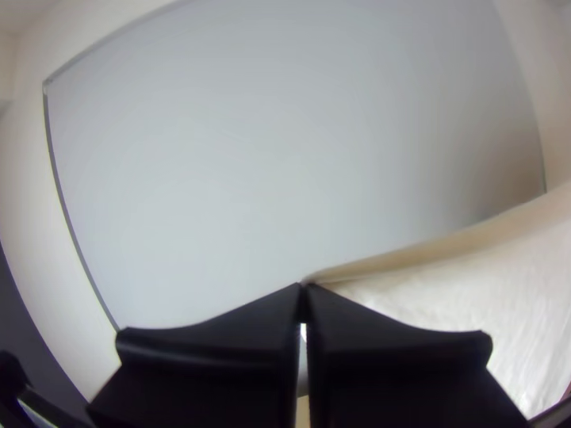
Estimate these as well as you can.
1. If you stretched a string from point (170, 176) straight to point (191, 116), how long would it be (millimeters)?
185
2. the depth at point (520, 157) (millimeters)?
758
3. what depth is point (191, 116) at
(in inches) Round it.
29
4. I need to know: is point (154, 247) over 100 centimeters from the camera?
No.
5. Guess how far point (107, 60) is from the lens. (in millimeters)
679
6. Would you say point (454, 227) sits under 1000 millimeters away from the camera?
Yes.
